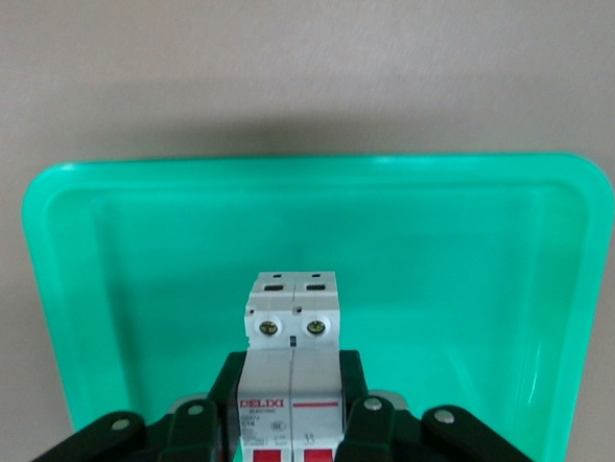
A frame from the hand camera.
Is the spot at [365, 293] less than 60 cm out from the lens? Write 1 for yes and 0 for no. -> 1
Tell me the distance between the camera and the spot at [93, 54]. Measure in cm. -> 23.0 cm
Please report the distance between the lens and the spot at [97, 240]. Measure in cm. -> 26.2 cm
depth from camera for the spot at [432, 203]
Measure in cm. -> 24.4 cm
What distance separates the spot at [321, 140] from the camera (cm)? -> 23.8 cm
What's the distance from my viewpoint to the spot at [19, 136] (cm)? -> 24.6 cm
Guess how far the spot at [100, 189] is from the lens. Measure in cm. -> 24.8 cm
